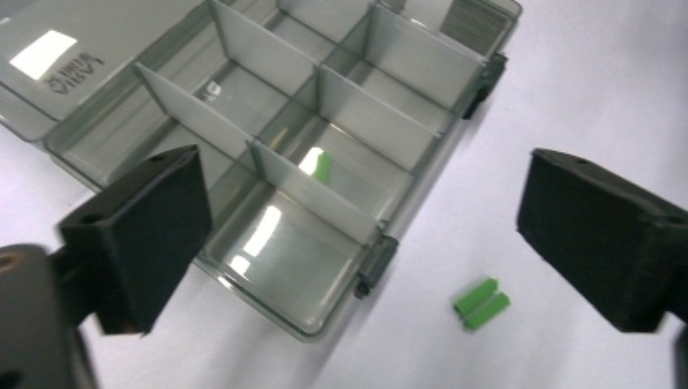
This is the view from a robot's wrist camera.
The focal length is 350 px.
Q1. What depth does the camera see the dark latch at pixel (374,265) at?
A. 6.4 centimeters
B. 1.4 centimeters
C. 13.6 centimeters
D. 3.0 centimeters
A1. C.

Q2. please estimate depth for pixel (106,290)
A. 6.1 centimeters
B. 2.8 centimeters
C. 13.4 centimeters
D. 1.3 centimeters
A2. A.

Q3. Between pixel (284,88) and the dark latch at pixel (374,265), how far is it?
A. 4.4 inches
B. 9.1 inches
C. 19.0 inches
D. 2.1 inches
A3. A.

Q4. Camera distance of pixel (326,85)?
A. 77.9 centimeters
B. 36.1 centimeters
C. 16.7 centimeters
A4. C.

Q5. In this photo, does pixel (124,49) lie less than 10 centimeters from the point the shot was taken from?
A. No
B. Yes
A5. A.

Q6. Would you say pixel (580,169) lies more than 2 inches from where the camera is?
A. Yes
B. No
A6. A.

